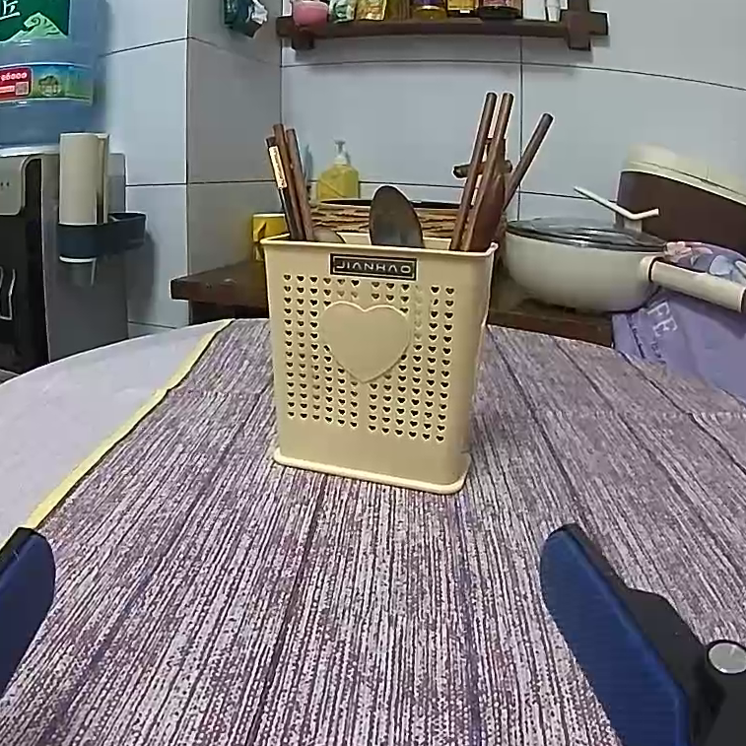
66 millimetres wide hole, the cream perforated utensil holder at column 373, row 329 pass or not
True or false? False
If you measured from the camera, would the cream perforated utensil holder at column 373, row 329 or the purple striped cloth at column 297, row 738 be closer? The purple striped cloth
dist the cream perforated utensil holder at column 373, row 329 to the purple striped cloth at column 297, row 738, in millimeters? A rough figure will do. Roughly 238 millimetres
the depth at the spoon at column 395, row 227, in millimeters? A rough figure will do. Roughly 397 millimetres
